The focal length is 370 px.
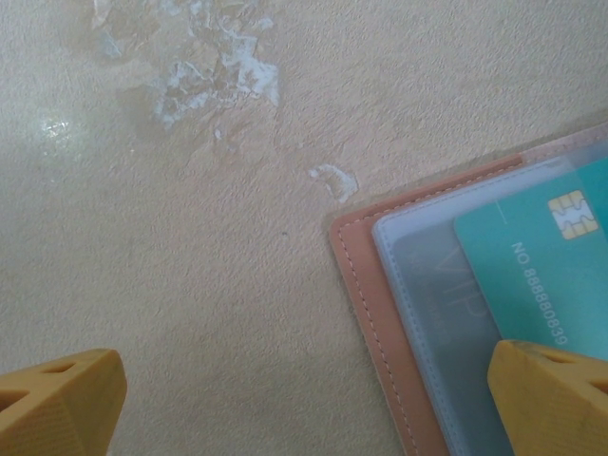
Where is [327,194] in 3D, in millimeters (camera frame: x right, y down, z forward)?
(8, -10, 113)

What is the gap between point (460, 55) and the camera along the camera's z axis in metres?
0.11

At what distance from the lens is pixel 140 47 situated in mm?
125

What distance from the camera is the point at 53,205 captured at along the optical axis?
0.12 m

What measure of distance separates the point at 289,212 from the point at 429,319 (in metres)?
0.05

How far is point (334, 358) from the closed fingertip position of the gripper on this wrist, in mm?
17

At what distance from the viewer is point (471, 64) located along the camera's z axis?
0.369 feet

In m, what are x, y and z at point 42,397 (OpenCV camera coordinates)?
(-0.048, 0.032, 0.068)

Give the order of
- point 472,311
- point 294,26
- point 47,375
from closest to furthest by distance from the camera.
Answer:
1. point 47,375
2. point 472,311
3. point 294,26

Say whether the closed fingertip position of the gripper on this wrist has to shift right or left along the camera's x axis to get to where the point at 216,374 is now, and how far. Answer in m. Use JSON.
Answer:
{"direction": "left", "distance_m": 0.026}

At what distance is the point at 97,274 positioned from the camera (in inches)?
4.62

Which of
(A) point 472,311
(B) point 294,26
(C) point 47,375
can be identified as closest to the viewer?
(C) point 47,375

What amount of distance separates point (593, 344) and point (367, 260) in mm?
60

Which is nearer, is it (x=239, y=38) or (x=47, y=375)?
(x=47, y=375)

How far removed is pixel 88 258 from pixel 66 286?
12mm

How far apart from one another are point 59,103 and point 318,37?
91mm

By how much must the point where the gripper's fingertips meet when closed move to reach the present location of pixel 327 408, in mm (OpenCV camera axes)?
(7, 18, 12)

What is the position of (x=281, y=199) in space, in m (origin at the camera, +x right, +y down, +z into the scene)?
(-0.006, -0.008, 0.114)

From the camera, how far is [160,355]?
11.2cm

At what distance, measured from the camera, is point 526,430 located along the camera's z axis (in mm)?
80

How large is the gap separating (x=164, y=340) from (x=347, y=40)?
0.11 metres

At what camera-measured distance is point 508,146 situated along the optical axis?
0.11m

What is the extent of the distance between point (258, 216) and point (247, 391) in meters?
0.05

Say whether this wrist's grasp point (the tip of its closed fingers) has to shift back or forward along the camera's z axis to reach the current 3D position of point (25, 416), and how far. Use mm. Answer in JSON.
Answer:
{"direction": "back", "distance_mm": 31}

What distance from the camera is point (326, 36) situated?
0.12 metres

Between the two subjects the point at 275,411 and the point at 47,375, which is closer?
the point at 47,375
